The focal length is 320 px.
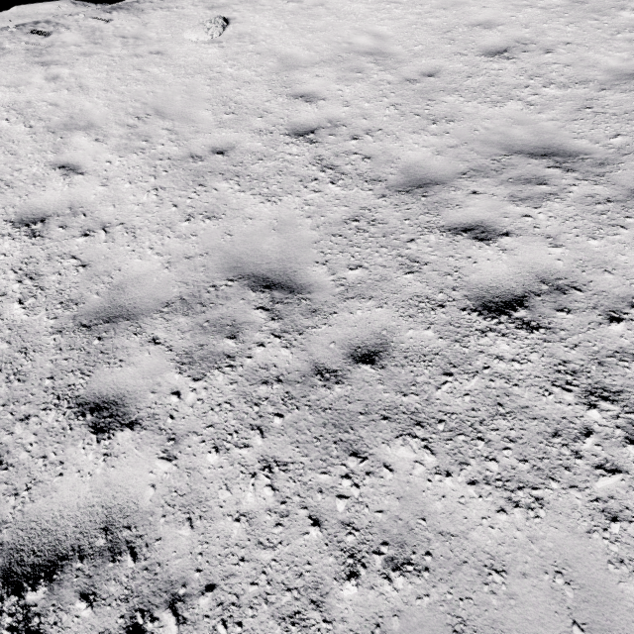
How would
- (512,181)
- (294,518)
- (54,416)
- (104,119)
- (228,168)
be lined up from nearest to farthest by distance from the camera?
(294,518)
(54,416)
(512,181)
(228,168)
(104,119)

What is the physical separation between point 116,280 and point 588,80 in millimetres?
7822

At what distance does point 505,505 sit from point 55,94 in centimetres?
912

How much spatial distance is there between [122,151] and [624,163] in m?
7.02

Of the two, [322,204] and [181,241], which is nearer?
[181,241]

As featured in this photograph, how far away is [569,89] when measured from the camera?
17.0 feet

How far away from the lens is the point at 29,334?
3.38m

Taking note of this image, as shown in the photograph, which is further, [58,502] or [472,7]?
[472,7]

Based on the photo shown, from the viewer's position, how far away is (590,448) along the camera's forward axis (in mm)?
2172

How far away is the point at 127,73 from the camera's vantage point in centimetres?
646

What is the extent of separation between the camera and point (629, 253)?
308cm

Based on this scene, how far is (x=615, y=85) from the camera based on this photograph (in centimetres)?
495

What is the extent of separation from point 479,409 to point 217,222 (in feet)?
12.1

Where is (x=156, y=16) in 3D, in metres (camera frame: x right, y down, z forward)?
(-4.21, -7.87, 8.30)

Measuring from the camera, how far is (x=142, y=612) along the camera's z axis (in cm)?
189

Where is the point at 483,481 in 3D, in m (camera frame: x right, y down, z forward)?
(1.12, 1.10, 2.12)

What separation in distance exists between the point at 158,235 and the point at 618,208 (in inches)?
212

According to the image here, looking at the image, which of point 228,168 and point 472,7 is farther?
point 472,7

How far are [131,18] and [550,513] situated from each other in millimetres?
12691

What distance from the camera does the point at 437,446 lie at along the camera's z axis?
2285 mm

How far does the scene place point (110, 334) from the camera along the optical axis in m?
3.26

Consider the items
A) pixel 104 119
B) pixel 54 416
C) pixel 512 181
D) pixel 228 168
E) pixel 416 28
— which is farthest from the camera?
pixel 416 28

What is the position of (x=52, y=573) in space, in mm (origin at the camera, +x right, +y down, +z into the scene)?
(-1721, 1663, 2059)
